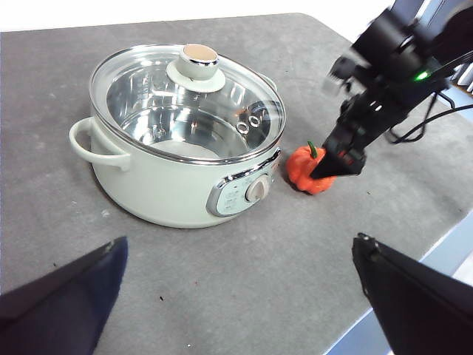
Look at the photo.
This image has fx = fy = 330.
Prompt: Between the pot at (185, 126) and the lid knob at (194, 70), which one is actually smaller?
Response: The lid knob

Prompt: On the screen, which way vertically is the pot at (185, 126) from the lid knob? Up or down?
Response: Down

